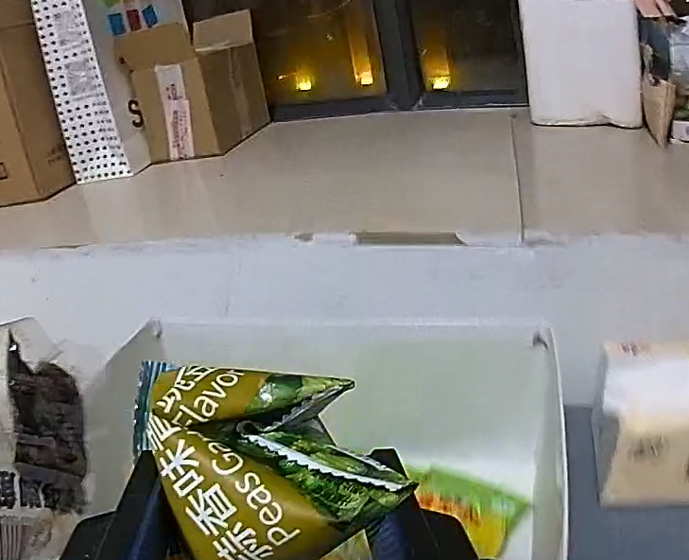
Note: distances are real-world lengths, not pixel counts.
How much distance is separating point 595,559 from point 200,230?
0.447 metres

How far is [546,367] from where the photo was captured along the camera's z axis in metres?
0.348

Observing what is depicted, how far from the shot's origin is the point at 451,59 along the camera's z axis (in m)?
0.933

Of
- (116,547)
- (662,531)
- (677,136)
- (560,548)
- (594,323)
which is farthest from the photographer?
(677,136)

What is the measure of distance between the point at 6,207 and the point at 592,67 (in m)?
0.907

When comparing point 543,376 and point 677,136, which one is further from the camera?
point 677,136

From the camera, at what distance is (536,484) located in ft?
1.198

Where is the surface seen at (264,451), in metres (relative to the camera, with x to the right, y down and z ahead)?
(-0.015, 0.032, 0.105)

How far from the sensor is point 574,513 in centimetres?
34.9

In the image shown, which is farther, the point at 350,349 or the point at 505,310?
the point at 505,310

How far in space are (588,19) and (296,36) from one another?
1.703 ft

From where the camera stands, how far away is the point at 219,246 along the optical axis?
530 mm

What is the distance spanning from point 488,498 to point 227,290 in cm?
31.3

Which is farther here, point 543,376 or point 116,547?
point 543,376

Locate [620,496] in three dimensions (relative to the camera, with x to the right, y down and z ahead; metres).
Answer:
(0.190, 0.139, 0.342)

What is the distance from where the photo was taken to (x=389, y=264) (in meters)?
0.493

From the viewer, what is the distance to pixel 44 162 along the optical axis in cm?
79.9

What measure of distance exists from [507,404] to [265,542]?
0.312 m

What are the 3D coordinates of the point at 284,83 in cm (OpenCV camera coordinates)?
(-10.3, -36.0, 102.2)

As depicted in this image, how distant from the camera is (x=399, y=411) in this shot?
15.71 inches

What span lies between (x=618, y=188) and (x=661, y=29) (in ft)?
0.920

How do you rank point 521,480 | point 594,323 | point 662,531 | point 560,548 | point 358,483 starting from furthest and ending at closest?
point 594,323 > point 521,480 > point 662,531 > point 560,548 > point 358,483

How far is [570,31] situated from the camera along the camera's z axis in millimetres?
683
